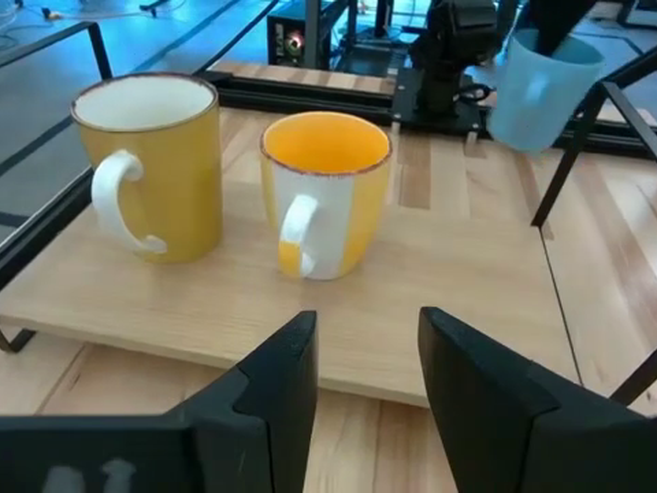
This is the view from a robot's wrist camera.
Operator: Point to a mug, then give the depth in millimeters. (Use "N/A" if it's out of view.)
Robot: 534,89, 431 mm
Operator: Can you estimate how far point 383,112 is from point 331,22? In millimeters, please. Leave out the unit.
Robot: 1942
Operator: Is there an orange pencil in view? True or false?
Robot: False
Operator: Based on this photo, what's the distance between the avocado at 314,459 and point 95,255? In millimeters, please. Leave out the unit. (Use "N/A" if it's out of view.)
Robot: N/A
